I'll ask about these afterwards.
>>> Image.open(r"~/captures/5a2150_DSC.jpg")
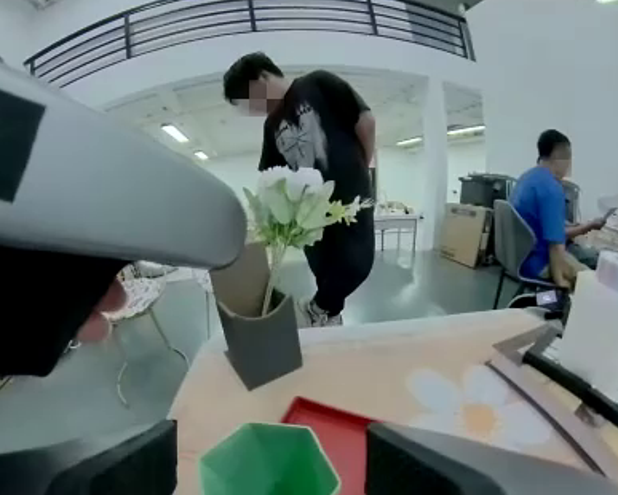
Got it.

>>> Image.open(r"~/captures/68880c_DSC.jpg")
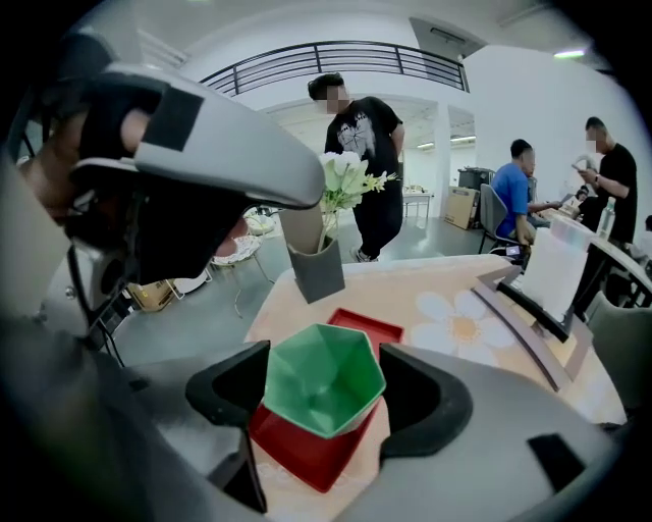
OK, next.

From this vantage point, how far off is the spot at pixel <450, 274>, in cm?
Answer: 27.7 centimeters.
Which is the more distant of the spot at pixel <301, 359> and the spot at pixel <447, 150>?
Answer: The spot at pixel <447, 150>.
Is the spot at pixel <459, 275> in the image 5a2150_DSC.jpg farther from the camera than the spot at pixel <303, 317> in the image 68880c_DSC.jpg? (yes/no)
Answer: Yes.
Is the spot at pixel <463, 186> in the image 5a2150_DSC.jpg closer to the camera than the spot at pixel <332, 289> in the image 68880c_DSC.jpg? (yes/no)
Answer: No.
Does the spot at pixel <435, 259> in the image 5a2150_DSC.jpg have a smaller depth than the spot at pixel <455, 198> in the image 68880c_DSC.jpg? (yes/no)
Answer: No.
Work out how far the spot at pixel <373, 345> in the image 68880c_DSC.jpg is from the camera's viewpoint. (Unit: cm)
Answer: 18.4 centimeters.
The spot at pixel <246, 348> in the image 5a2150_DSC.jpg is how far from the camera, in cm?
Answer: 23.8 centimeters.
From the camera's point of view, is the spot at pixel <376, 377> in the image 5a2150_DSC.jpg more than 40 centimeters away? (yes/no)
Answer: No.
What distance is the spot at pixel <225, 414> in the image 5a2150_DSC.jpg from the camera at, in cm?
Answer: 20.4 centimeters.
